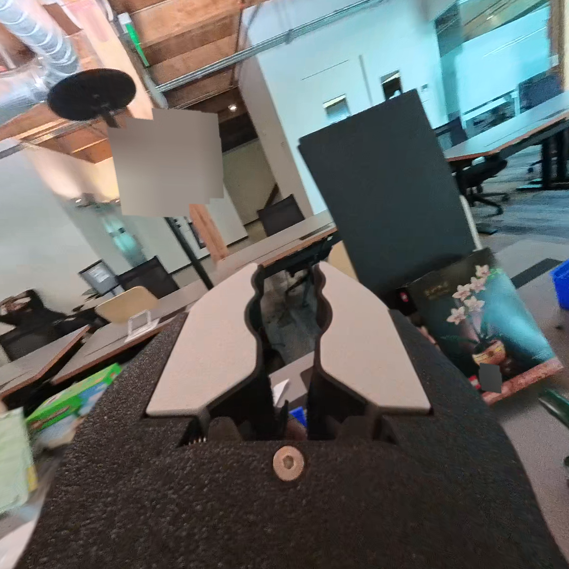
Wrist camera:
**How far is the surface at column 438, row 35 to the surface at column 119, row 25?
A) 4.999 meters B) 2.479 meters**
A)

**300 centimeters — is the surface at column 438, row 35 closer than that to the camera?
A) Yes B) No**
B)

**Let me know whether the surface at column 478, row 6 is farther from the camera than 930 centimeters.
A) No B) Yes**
A)

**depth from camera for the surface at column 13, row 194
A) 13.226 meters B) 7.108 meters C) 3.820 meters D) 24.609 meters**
C)

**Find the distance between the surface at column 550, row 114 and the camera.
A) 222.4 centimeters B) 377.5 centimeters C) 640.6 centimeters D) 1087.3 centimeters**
A)

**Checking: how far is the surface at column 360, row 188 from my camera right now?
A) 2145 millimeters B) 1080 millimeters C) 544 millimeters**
C)

